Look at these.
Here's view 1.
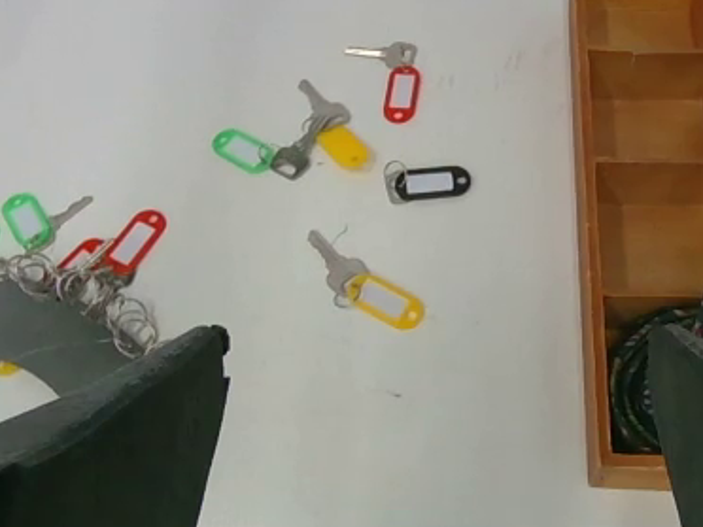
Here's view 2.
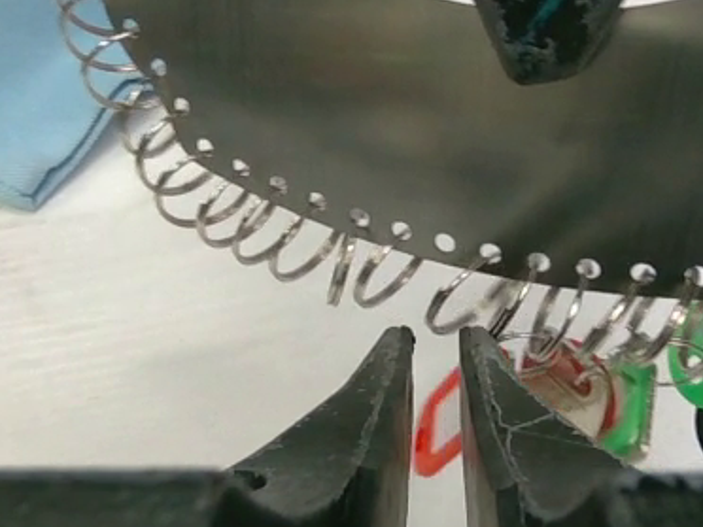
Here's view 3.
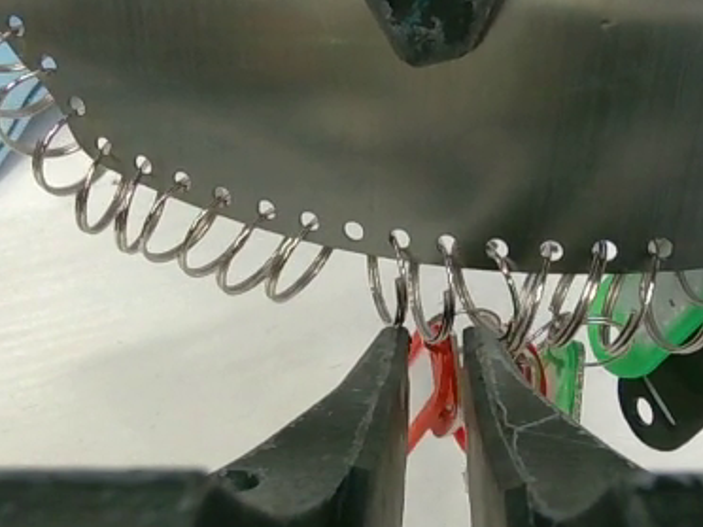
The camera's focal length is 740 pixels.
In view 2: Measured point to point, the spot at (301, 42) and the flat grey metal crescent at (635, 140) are 2.5 inches apart.
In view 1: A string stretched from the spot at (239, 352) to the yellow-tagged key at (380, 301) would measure 3.4 inches.
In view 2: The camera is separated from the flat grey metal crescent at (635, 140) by 4.7 inches.
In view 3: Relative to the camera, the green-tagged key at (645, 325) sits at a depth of 5.1 inches.
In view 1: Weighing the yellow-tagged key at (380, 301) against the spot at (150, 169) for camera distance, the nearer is the yellow-tagged key at (380, 301).
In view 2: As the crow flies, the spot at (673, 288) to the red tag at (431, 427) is 4.9 inches.
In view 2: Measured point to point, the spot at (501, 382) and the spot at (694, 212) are 1.8 inches apart.
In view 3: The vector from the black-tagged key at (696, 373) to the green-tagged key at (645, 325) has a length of 0.7 inches.
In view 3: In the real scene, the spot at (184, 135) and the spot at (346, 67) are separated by 1.4 inches, point to point.
